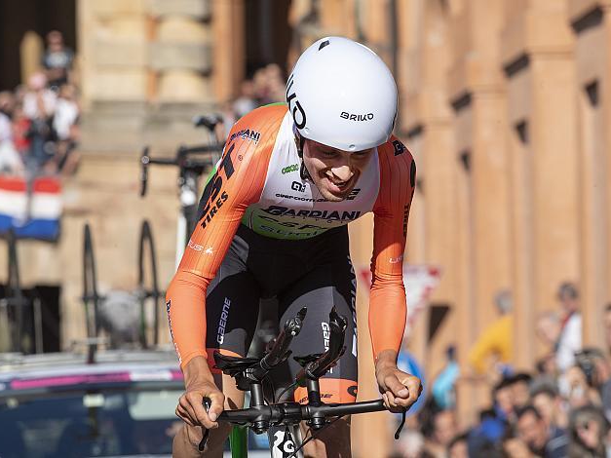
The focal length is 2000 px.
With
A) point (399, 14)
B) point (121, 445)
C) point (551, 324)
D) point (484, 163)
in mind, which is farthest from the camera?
point (399, 14)

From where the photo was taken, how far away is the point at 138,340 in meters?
13.7

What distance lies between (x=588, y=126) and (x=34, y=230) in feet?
40.3

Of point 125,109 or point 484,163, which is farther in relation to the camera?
point 125,109

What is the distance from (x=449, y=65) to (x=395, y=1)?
3.75m

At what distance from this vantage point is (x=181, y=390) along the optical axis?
9532 mm

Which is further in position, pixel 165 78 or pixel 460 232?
pixel 165 78

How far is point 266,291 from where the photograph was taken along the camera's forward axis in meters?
7.89

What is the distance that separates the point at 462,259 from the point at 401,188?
2052cm

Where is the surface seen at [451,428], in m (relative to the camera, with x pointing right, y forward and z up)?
(1.30, 17.73, -1.77)

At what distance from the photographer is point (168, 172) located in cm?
3028

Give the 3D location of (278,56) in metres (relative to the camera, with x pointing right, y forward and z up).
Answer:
(-0.67, 49.03, 4.24)

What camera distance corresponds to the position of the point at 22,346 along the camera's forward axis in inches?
474

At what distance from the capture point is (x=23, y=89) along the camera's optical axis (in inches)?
1209

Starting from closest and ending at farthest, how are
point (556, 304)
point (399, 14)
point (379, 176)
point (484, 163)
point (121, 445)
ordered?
point (379, 176) < point (121, 445) < point (556, 304) < point (484, 163) < point (399, 14)

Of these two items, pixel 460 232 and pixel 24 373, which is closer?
pixel 24 373

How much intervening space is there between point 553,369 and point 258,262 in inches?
317

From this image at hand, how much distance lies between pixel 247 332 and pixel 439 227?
22.8 meters

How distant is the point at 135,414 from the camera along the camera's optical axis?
950 cm

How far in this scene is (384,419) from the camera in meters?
22.4

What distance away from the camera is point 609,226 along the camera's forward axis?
57.5 feet

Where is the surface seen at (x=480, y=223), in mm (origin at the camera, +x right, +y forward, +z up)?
(2271, 25902, 69)

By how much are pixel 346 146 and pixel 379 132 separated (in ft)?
0.41
